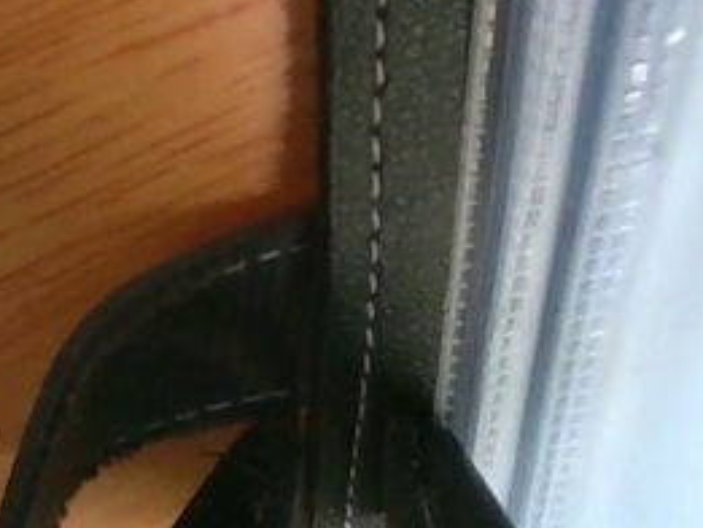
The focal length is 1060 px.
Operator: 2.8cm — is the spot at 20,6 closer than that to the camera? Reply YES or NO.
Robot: NO
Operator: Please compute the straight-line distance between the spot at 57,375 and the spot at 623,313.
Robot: 44mm
